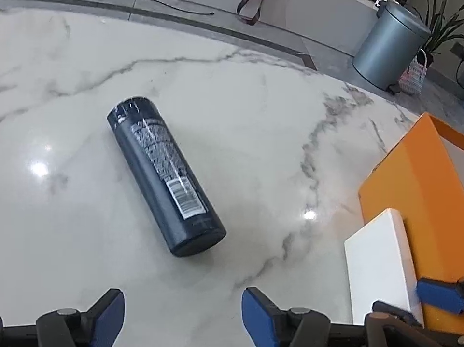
Query: Between the dark bottle and the grey bin at (396, 37), which is wider in real life?
Result: The grey bin
Query: Judging by the photo, is the dark bottle more to the left or more to the right than the grey bin at (396, 37)?
Result: Left
Query: Which way, left or right, should the box at (463, 205) be dragged across the image to reach the dark bottle?
Result: Left
Query: The grey bin at (396, 37) won't move. To reach it, does the dark bottle go up or down in the image?
Result: Up
Query: Camera-relative depth: does the dark bottle move closer or farther to get to the grey bin at (396, 37)?
Result: Farther
Query: To reach the grey bin at (396, 37), which is stationary, would the box at (463, 205) move closer to the camera or farther from the camera?
Result: Farther
